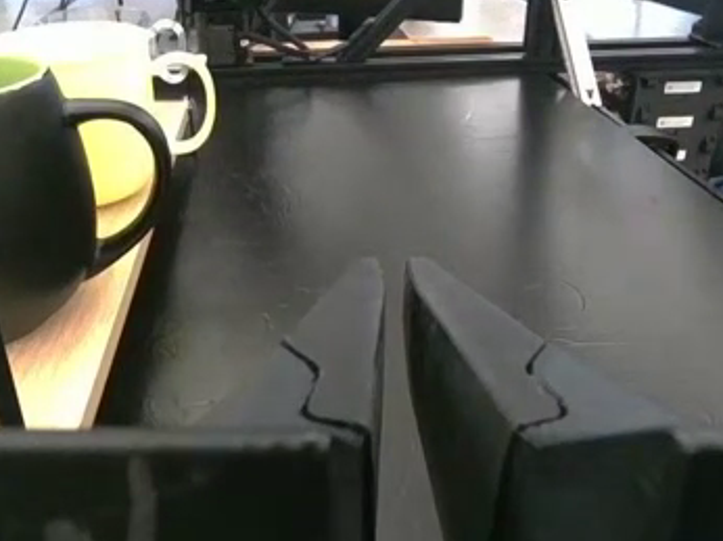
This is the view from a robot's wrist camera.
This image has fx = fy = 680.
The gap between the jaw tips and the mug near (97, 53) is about 30.2 centimetres.
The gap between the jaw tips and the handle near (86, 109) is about 21.2 centimetres.
